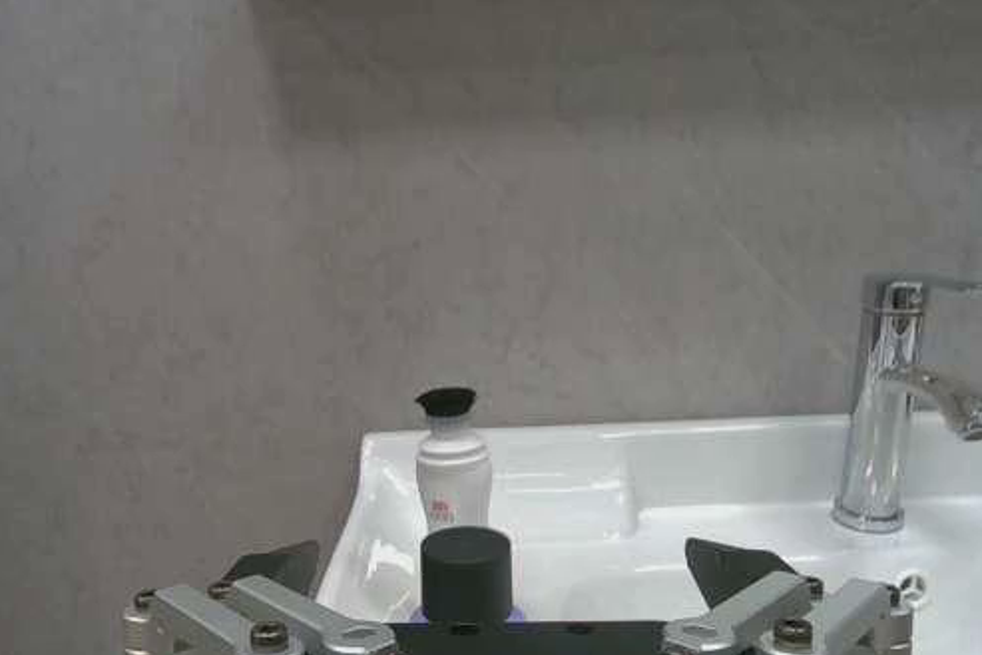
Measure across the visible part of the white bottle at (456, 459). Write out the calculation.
Actual span: about 3.8 cm
Edge pixels: (417, 459), (489, 459)
Span in the image = 489 - 417 = 72 px
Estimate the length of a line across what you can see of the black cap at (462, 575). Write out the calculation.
Actual span: about 3.1 cm
Edge pixels: (423, 575), (510, 575)
Span in the image = 510 - 423 = 87 px
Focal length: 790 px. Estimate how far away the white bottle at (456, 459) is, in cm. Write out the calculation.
Distance from the camera = focal length * actual span / span in the image = 790 * 3.8 / 72 = 41.7 cm
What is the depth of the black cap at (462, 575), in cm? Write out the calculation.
Distance from the camera = focal length * actual span / span in the image = 790 * 3.1 / 87 = 28.1 cm
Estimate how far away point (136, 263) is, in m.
0.621
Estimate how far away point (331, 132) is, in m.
0.603
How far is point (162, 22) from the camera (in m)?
0.587
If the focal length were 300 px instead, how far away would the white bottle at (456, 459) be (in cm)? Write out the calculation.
Distance from the camera = focal length * actual span / span in the image = 300 * 3.8 / 72 = 15.8 cm
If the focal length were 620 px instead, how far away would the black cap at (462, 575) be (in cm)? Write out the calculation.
Distance from the camera = focal length * actual span / span in the image = 620 * 3.1 / 87 = 22.1 cm
